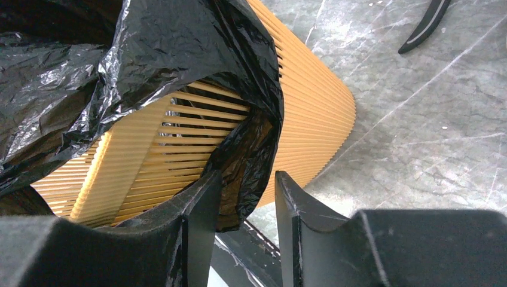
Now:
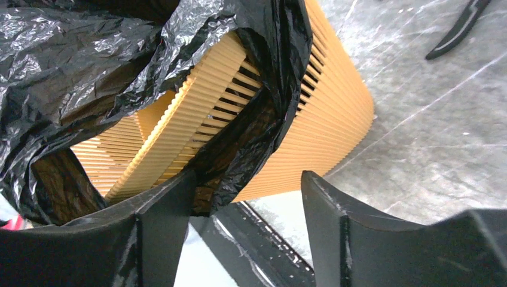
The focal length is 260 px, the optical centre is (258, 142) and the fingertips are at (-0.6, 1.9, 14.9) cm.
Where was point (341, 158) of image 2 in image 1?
[326, 161]
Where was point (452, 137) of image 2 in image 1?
[431, 132]
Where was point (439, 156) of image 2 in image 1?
[419, 152]
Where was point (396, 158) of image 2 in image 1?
[378, 157]
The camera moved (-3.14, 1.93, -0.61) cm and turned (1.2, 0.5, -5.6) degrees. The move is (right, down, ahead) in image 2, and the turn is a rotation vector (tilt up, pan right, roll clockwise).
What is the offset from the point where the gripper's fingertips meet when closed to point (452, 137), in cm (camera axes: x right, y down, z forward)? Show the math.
In image 1: (431, 132)
Lens distortion: small
Without the rotation = (431, 132) rotated by (-1.2, -0.5, 5.6) degrees = (428, 154)
Parallax in x = 428 − 452 = -24 px
Pixels from centre = 428 − 258 = 170 px
Depth = (focal length × move right − pixels from centre × move ahead) / parallax = (260 × (-3.14) − 170 × (-0.61)) / (-24) = (-816.4 − (-103.7)) / (-24) = -712.7 / (-24) = 29.7 cm
Right of the camera ≈ 22.5 cm
Down from the camera ≈ -0.5 cm
From the fingertips = (right, down, depth) − fingertips = (22.5, -0.5, 29.7) − (-0.6, 1.9, 14.9) = (23.1, -2.4, 14.8) cm
Between the fingers? no
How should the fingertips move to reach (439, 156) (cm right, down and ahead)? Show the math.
In image 1: (419, 152)
Lens distortion: small
Without the rotation = (419, 152) rotated by (-1.2, -0.5, 5.6) degrees = (414, 173)
Parallax in x = 414 − 439 = -25 px
Pixels from centre = 414 − 258 = 156 px
Depth = (focal length × move right − pixels from centre × move ahead) / parallax = (260 × (-3.14) − 156 × (-0.61)) / (-25) = (-816.4 − (-95.16)) / (-25) = -721.24 / (-25) = 28.8 cm
Right of the camera ≈ 20.3 cm
Down from the camera ≈ 1.6 cm
From the fingertips = (right, down, depth) − fingertips = (20.3, 1.6, 28.8) − (-0.6, 1.9, 14.9) = (20.9, -0.3, 13.9) cm
Between the fingers? no
